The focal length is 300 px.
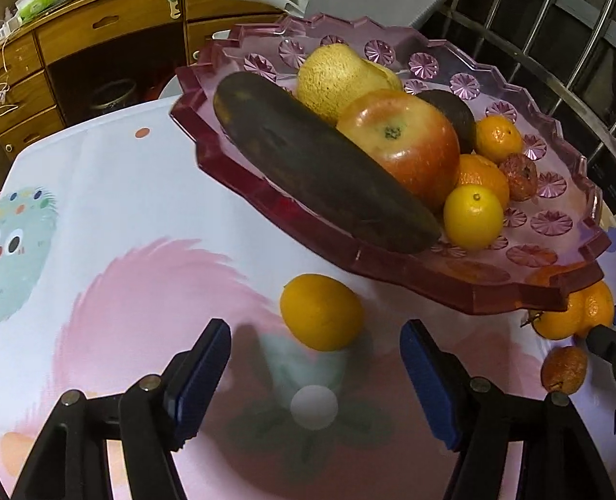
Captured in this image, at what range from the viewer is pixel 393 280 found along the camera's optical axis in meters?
0.077

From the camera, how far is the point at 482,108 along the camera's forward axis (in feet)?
0.685

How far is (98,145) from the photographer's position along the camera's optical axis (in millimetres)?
187

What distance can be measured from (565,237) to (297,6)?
0.850 m

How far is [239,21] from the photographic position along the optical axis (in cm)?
71.3

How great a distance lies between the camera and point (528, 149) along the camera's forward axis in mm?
179

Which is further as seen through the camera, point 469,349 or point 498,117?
point 498,117

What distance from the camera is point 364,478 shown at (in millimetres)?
101

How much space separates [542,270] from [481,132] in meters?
0.119

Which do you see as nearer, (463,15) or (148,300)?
(148,300)

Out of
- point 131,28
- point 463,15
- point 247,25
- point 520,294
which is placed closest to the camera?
point 520,294

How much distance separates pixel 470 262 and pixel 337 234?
7.2cm

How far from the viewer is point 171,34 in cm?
90.9

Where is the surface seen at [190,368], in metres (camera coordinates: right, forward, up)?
(-0.035, 0.079, -0.036)

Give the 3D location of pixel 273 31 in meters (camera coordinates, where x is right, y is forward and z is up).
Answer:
(-0.027, 0.182, 0.168)

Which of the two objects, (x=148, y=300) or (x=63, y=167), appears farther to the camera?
(x=63, y=167)

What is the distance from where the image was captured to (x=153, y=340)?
12.3cm

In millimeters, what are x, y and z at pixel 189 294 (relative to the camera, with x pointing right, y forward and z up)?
(-59, 138, -22)

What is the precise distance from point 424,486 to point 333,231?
0.127 m

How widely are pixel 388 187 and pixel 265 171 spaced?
0.043 metres

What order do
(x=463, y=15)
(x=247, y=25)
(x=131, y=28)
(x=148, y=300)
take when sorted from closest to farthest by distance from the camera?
1. (x=148, y=300)
2. (x=247, y=25)
3. (x=463, y=15)
4. (x=131, y=28)

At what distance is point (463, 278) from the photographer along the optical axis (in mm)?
77

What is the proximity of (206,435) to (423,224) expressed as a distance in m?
0.125
